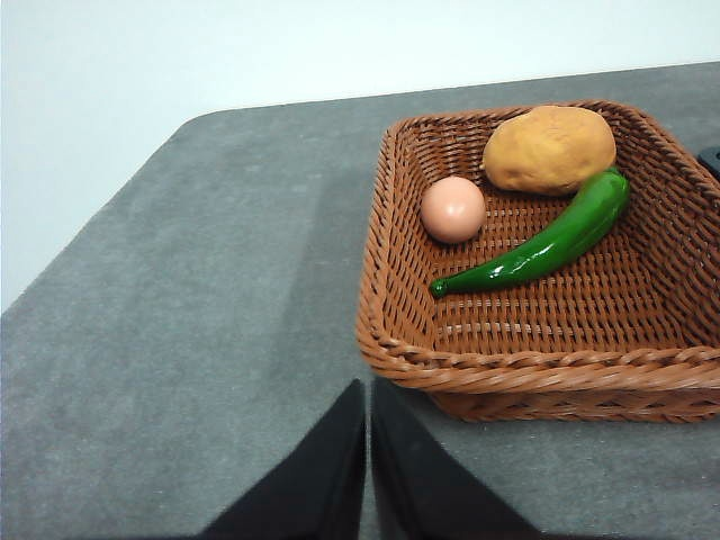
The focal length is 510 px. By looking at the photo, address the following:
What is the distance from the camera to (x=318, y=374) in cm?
28.5

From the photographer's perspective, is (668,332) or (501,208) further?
(501,208)

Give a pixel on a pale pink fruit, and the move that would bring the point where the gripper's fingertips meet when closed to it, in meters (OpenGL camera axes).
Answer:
(455, 208), offset (0.055, 0.070, -0.207)

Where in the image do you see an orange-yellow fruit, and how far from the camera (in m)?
[550, 147], 0.356 m

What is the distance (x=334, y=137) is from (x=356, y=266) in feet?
0.89

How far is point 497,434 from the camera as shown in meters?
0.24

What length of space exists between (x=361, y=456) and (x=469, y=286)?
20.6cm

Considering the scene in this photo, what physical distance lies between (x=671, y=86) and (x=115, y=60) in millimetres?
703

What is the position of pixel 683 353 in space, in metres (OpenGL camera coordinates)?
(0.115, -0.030, -0.188)

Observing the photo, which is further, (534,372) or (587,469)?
(587,469)

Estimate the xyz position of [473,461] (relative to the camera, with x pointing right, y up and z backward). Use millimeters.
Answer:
(47, -86, -232)

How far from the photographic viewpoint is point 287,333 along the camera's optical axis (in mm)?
317

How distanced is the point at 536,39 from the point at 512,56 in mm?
35

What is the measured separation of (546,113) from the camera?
0.37 m

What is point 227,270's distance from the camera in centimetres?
38.3

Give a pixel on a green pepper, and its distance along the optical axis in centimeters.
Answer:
(538, 246), 30.4 centimeters

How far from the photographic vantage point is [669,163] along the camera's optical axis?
32.3cm

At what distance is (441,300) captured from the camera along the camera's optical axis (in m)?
0.31

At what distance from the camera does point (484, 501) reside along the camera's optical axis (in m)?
0.07

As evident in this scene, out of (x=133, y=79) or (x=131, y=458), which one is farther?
(x=133, y=79)
